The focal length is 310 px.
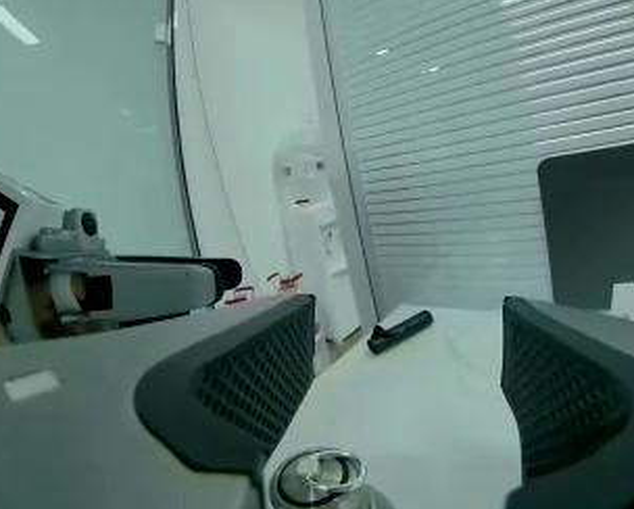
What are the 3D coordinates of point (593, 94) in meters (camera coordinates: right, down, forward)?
(0.371, -0.194, 0.279)

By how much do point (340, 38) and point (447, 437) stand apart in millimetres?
676

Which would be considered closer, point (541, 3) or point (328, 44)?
point (541, 3)

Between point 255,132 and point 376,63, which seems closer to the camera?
point 376,63

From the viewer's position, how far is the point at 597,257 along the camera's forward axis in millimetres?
327

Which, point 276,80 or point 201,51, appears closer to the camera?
point 201,51

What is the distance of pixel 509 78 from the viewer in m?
0.35

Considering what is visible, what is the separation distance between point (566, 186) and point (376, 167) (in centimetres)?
35.1

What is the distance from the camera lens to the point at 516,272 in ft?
1.52

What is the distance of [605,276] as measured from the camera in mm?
327

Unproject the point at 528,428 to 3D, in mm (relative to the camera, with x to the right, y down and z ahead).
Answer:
(58, 57, 82)

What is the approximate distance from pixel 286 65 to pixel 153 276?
2.08 meters

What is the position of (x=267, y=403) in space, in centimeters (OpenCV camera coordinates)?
(-1.4, 3.9, 8.7)

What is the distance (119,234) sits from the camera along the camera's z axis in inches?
47.60

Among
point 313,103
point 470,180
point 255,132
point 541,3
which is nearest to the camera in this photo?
point 541,3

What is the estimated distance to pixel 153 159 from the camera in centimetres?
122.8

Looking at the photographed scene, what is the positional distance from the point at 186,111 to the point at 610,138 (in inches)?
66.87

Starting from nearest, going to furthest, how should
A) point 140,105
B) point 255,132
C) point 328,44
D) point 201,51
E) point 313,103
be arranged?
point 328,44
point 140,105
point 201,51
point 255,132
point 313,103

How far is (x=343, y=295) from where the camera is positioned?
1909 mm

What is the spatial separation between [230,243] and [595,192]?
1.64 metres

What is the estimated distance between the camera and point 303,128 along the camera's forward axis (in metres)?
1.94

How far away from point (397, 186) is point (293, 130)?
5.066 feet

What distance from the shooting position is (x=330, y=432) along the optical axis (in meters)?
0.38
